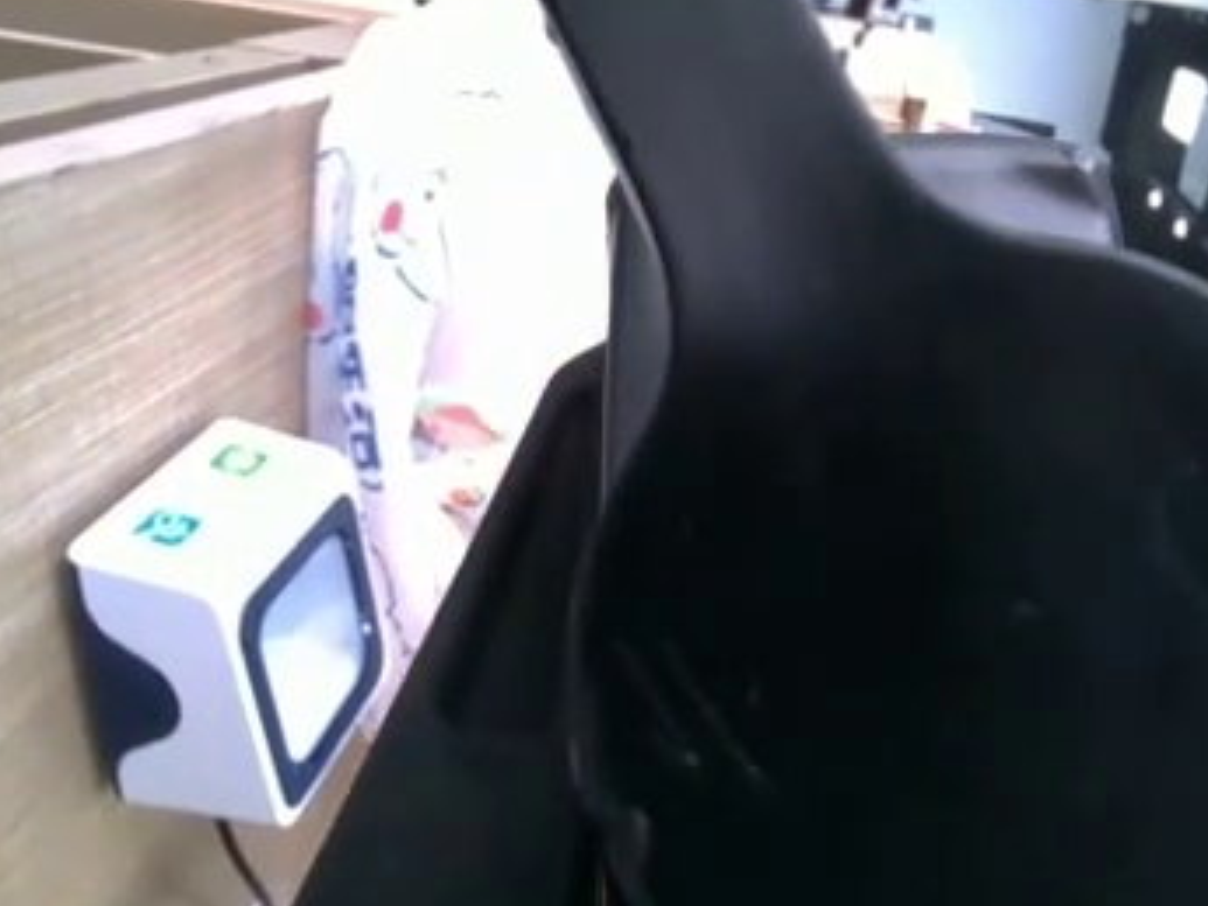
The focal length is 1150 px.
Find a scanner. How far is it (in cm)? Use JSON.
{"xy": [232, 638], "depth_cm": 36.0}
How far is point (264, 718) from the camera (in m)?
0.38
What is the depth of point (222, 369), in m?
0.43
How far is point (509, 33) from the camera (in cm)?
49.8
